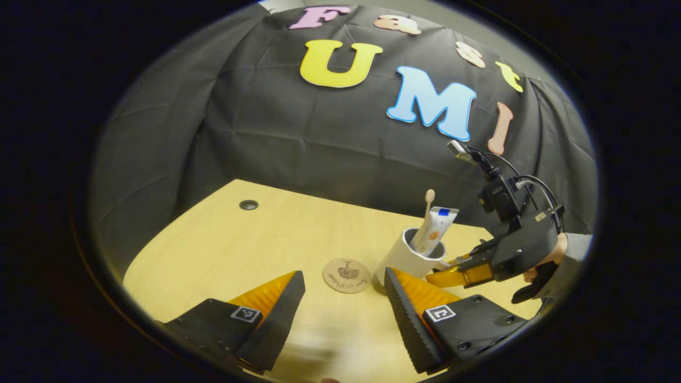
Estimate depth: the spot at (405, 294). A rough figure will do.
About 94 millimetres.
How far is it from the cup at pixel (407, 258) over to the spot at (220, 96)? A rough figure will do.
About 1091 millimetres.
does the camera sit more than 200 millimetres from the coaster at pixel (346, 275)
Yep.
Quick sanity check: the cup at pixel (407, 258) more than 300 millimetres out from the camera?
Nope.
